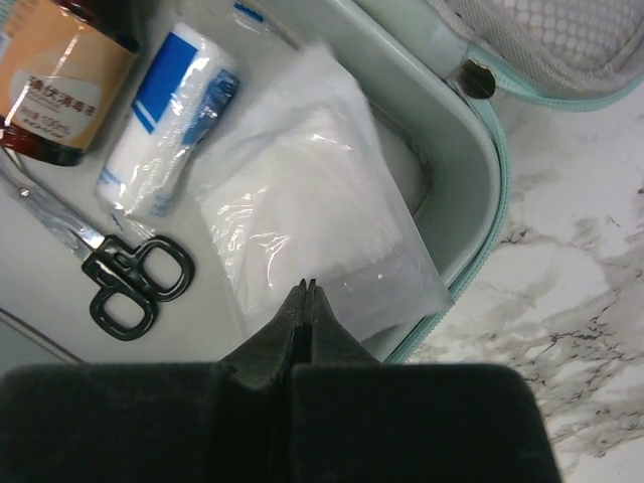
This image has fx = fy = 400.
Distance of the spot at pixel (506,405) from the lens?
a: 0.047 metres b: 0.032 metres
b
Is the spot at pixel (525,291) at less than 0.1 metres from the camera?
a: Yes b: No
b
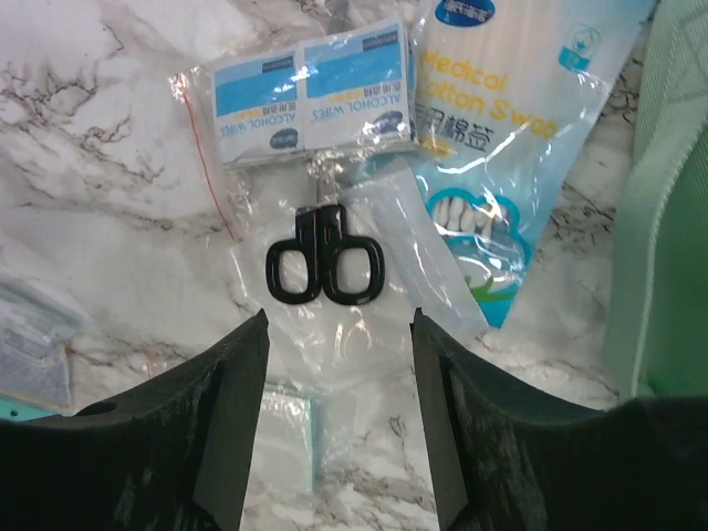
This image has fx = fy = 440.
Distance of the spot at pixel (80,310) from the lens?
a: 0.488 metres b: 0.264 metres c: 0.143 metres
b
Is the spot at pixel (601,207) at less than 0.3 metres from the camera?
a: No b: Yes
b
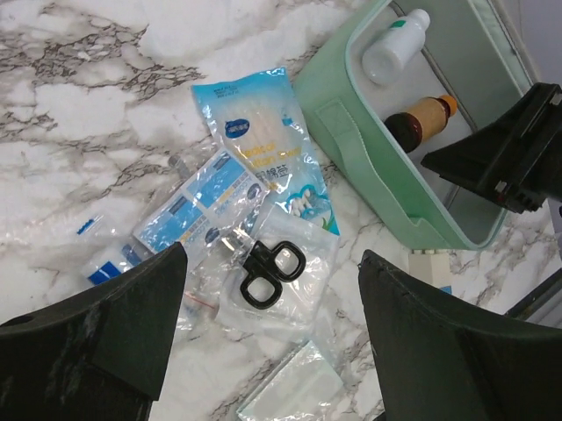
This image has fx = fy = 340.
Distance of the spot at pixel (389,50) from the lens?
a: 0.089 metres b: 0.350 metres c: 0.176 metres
b
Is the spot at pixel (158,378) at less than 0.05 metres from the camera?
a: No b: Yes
a
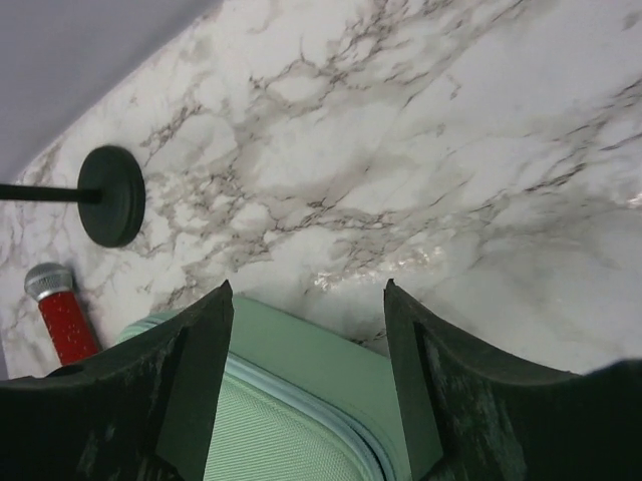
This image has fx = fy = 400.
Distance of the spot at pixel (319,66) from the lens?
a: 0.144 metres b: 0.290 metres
b
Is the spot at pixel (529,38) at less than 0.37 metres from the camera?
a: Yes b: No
a
